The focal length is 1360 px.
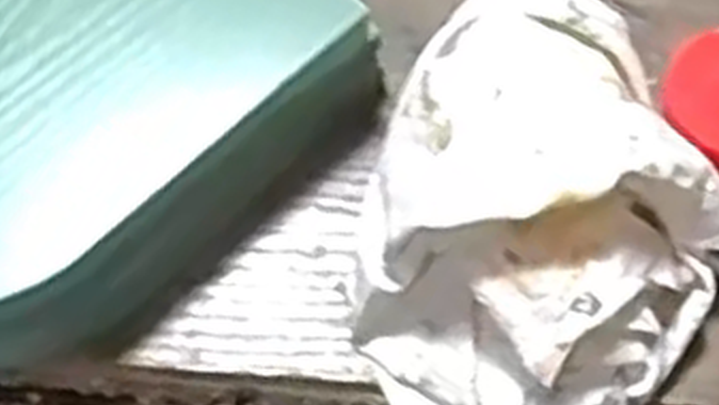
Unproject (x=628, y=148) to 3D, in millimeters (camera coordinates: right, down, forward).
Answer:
(67, -14, 339)

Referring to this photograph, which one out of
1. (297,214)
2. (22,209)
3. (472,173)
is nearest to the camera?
(472,173)

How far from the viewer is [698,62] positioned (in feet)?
1.28

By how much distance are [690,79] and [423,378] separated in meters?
0.12

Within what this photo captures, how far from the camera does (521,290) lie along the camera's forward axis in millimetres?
367

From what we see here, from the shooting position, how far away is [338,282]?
43.0cm

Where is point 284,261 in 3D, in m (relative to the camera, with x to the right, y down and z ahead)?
(-0.024, 0.019, 0.433)

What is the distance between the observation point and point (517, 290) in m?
0.37

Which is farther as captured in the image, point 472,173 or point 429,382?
point 429,382

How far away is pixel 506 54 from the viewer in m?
0.37

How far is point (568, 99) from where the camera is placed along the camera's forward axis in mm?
371

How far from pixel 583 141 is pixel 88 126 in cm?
14.0

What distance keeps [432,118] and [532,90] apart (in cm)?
3.0

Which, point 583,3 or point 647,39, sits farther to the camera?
point 647,39

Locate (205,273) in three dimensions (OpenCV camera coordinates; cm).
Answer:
(-4.8, 2.3, 43.0)

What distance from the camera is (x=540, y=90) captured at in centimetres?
36.8

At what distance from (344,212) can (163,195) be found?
0.07m

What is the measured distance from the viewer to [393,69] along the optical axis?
1.499 feet

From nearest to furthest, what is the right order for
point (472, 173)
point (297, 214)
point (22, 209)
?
point (472, 173) < point (22, 209) < point (297, 214)

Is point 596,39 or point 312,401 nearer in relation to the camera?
point 596,39

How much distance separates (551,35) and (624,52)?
2.4 centimetres

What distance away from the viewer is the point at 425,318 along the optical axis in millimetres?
413
